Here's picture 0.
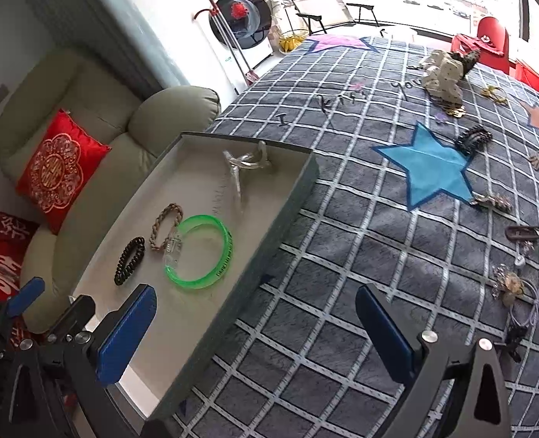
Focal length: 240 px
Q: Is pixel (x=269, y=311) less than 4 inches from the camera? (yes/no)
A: No.
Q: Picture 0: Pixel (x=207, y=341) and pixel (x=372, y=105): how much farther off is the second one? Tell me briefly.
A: The range offset of pixel (x=372, y=105) beyond pixel (x=207, y=341) is 4.4 inches.
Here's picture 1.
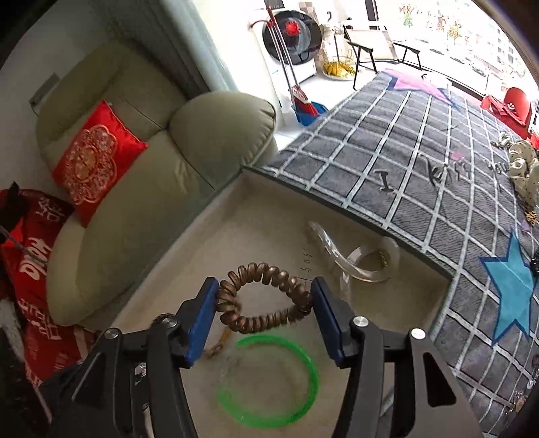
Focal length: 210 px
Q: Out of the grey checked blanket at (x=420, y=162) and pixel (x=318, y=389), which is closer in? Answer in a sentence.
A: Of the grey checked blanket at (x=420, y=162) and pixel (x=318, y=389), the camera is closer to pixel (x=318, y=389).
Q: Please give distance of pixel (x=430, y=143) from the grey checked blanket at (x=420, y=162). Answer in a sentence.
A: The actual distance between pixel (x=430, y=143) and the grey checked blanket at (x=420, y=162) is close to 1.9 inches.
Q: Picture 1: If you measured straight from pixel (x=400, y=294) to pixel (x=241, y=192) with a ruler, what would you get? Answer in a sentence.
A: In the real scene, pixel (x=400, y=294) and pixel (x=241, y=192) are separated by 6.7 inches, point to point.
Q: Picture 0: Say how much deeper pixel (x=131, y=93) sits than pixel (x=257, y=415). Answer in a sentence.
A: Behind pixel (x=257, y=415), at a greater camera distance, sits pixel (x=131, y=93), by 27.1 inches.
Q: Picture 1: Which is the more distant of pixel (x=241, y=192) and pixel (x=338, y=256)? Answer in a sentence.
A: Between pixel (x=241, y=192) and pixel (x=338, y=256), the greater distance from the camera belongs to pixel (x=241, y=192).
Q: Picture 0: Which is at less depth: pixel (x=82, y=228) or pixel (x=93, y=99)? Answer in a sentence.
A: From the camera's viewpoint, the closer of pixel (x=82, y=228) and pixel (x=93, y=99) is pixel (x=82, y=228).
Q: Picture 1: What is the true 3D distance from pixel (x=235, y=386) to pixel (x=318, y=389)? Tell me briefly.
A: distance from pixel (x=235, y=386) to pixel (x=318, y=389) is roughly 2.5 inches
